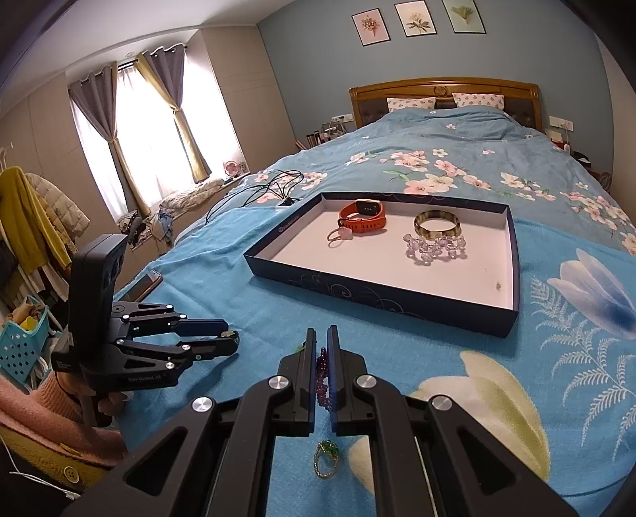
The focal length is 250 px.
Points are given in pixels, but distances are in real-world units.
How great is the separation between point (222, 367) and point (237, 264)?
172mm

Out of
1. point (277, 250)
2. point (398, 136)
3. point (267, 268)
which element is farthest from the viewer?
point (398, 136)

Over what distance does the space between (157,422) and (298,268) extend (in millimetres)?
216

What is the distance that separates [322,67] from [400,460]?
2916 millimetres

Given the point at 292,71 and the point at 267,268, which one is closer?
the point at 267,268

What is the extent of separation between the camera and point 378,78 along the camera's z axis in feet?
5.631

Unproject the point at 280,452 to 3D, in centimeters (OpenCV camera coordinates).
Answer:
(-2.7, 12.2, 13.5)

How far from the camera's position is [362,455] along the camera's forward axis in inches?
4.80

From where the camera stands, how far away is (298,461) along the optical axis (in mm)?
127

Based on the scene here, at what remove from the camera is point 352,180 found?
2.056ft

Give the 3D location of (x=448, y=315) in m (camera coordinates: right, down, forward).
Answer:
(0.102, 0.032, 0.171)

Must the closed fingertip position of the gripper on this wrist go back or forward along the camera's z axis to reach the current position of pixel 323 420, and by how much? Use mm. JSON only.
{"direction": "forward", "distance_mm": 19}

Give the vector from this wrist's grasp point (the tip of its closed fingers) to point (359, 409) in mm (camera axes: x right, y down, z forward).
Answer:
(12, 6, -60)

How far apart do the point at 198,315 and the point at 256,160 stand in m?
2.593

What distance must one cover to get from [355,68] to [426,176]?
215.4 cm

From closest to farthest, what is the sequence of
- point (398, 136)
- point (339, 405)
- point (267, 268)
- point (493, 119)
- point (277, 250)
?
point (339, 405), point (267, 268), point (277, 250), point (398, 136), point (493, 119)

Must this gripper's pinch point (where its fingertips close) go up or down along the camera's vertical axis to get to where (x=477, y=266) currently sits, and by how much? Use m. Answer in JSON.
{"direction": "up", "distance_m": 0.046}

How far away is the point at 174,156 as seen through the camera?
2.019 m

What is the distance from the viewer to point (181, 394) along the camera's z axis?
0.188 meters

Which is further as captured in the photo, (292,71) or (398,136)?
(292,71)

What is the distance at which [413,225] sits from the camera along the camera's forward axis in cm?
30.5

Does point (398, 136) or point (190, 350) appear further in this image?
point (398, 136)

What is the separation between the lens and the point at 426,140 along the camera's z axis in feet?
2.999

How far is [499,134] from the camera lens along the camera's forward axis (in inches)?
40.50

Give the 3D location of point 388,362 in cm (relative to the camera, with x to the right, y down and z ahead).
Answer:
(5.2, 6.6, 17.2)

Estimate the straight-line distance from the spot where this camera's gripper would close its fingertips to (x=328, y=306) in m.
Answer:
0.107

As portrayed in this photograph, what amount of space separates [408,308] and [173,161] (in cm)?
272.7
